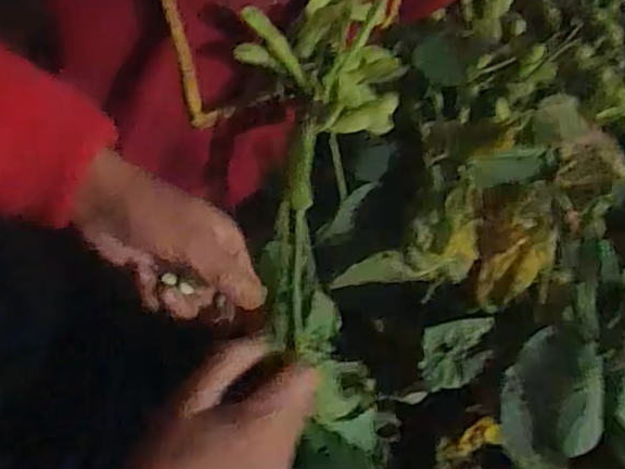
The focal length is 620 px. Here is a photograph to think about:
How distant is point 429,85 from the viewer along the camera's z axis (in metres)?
0.442

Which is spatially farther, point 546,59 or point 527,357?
point 546,59

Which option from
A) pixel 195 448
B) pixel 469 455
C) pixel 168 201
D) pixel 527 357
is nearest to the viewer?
pixel 195 448

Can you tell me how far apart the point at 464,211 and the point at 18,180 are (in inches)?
10.86

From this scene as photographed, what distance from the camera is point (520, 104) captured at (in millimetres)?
432

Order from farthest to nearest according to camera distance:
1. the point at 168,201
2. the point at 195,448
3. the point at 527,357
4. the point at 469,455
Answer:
the point at 469,455
the point at 527,357
the point at 168,201
the point at 195,448

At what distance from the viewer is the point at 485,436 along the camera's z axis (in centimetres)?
43.4

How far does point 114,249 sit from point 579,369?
0.296 metres

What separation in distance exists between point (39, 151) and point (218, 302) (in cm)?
13.9

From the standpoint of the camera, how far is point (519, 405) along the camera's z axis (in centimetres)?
39.4

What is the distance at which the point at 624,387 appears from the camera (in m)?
0.401

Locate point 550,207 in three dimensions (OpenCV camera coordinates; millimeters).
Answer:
(163, -19, 420)

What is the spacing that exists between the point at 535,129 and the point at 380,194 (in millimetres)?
119

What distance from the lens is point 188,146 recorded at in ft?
1.407

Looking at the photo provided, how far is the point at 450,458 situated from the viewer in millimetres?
443

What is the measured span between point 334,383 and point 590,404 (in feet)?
0.519

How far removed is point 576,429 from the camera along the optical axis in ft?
1.254

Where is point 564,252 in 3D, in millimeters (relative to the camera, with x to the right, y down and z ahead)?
(171, 11, 419)

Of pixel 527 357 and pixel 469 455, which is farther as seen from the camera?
pixel 469 455

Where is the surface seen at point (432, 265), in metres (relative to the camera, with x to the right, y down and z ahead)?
(0.080, 0.019, 0.413)

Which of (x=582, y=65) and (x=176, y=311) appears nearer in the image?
(x=176, y=311)

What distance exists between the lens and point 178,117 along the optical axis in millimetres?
422

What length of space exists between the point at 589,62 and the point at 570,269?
6.03 inches
